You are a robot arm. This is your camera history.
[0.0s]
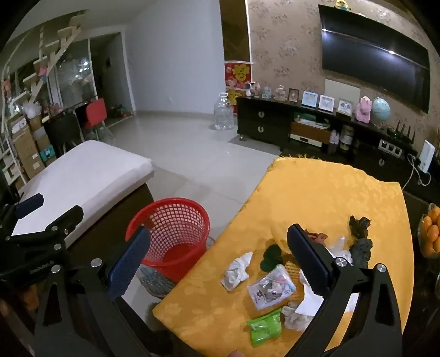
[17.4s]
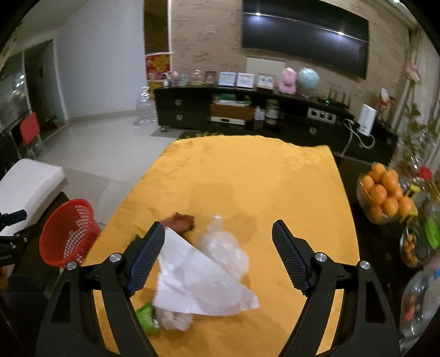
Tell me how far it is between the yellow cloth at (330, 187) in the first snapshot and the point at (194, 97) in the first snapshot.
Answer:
2.27 m
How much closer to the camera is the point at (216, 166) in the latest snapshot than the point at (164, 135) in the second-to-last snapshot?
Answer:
1.49 m
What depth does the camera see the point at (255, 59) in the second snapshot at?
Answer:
1.26 m
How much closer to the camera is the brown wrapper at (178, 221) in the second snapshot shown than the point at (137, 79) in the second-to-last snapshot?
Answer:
2.45 m
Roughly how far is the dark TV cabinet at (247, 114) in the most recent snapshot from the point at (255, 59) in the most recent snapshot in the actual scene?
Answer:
0.61 m
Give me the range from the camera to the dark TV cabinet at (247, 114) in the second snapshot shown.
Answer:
1.30 m
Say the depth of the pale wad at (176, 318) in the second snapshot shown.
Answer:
0.16 m
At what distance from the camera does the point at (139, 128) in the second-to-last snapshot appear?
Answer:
2.36 m
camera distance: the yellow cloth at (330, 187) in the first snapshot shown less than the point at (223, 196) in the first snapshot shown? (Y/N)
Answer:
Y
